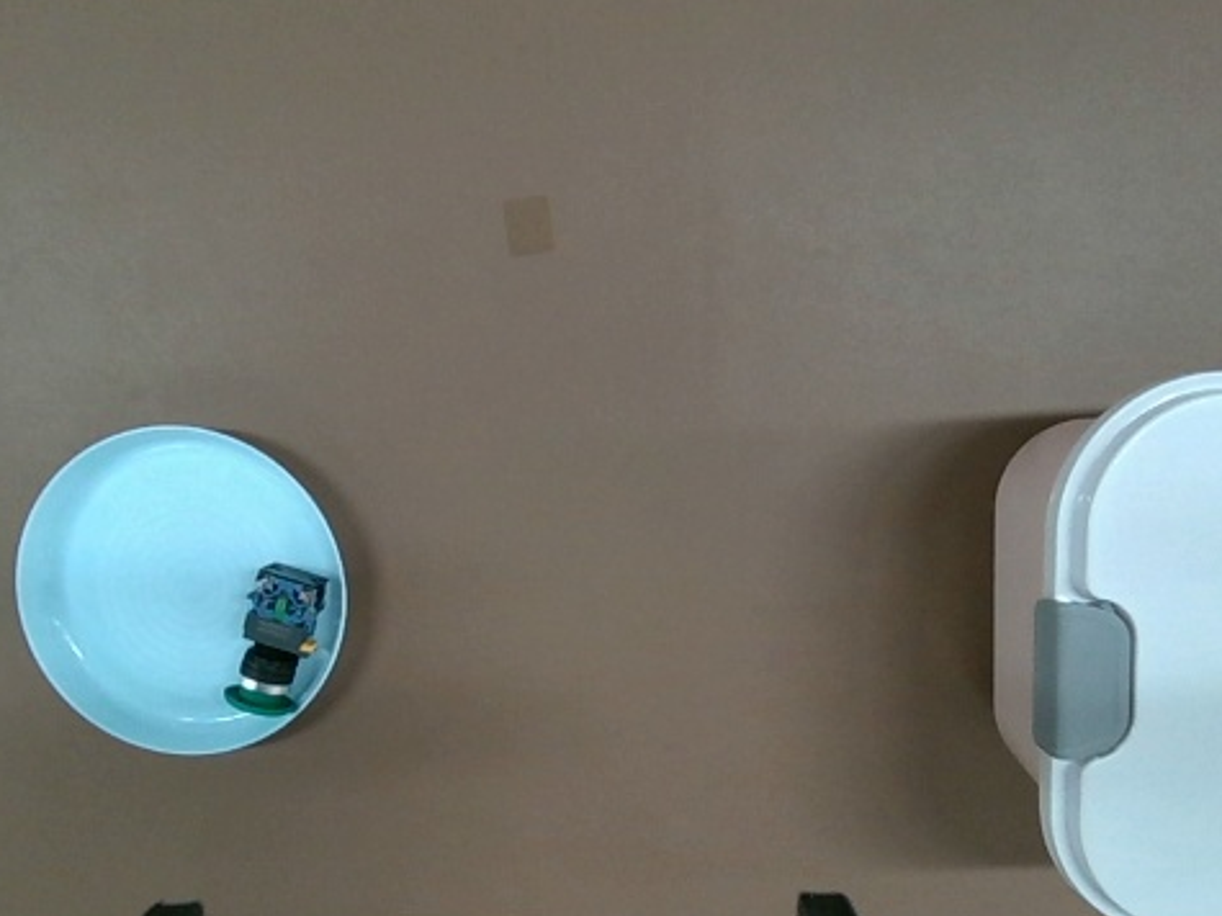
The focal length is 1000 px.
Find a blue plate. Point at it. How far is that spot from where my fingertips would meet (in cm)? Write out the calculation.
Where the fingertips would meet: pixel (508, 915), depth ≈ 16.4 cm
Blue plate: pixel (127, 603), depth ≈ 56.4 cm
Ahead = object depth - fingertip depth = 56.4 - 16.4 = 40.0 cm
Right of the fingertips ≈ -24.2 cm
Down from the fingertips ≈ -2.6 cm
Straight-line distance = √(ahead² + right² + down²) = √(40.0² + (-24.2)² + (-2.6)²) = 46.8 cm
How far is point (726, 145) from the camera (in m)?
0.520
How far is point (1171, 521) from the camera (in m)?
0.386
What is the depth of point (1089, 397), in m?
0.530
